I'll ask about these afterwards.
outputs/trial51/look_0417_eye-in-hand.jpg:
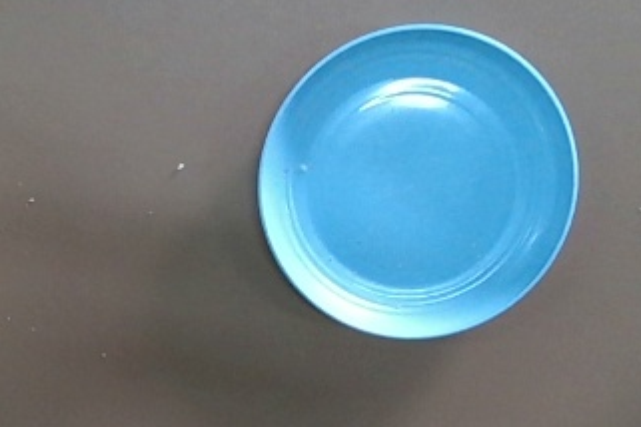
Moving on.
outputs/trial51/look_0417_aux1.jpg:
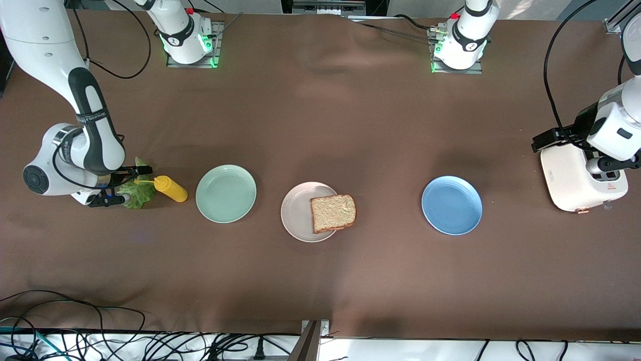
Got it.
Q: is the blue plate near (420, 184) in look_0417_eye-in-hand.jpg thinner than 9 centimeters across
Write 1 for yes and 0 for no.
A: 0
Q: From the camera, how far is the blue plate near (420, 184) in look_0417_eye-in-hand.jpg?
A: I'd estimate 50.2 centimeters.
